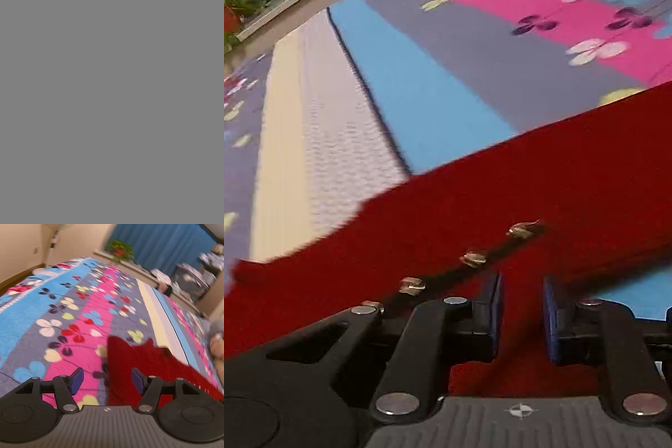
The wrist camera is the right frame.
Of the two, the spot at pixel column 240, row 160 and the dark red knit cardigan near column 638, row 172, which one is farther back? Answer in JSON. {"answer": "spot at pixel column 240, row 160"}
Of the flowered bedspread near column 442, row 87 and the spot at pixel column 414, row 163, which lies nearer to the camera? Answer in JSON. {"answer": "spot at pixel column 414, row 163"}
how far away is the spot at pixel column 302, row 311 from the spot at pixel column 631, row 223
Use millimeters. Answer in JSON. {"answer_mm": 242}
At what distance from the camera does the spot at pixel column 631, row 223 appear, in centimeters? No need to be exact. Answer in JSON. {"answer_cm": 22}
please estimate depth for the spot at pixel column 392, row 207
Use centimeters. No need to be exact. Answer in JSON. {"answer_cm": 33}
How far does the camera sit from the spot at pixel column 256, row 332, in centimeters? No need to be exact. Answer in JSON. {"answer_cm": 32}
